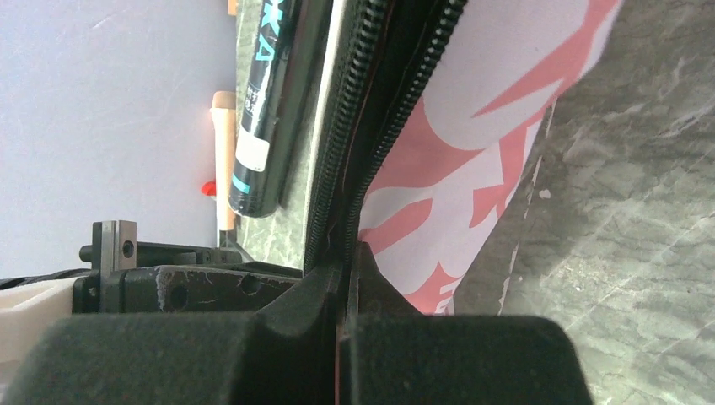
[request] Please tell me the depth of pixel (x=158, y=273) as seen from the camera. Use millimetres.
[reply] 116 millimetres
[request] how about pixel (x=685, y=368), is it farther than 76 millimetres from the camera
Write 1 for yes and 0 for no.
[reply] 1
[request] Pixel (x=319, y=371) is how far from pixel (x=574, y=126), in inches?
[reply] 8.5 inches
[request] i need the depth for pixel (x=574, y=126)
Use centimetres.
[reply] 21.3 centimetres
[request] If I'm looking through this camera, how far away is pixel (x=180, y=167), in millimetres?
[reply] 618 millimetres
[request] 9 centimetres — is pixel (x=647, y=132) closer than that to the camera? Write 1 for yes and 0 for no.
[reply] 0
